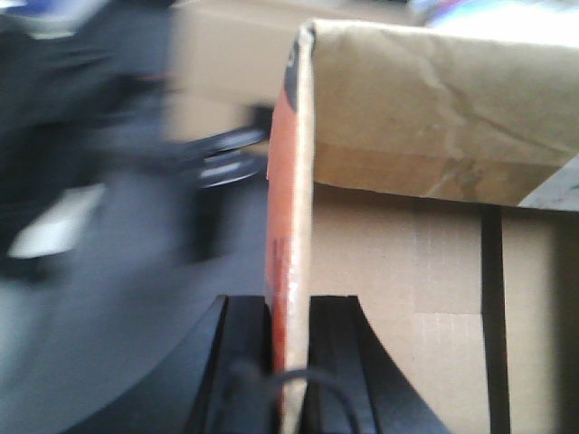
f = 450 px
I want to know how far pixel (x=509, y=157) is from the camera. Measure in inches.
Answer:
7.6
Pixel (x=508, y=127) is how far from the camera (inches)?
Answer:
6.9
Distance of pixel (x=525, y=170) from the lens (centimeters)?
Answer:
19.9
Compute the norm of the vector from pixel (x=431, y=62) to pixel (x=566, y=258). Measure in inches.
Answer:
6.9
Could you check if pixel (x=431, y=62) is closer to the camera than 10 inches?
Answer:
Yes.
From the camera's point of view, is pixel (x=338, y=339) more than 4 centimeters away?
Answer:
Yes.
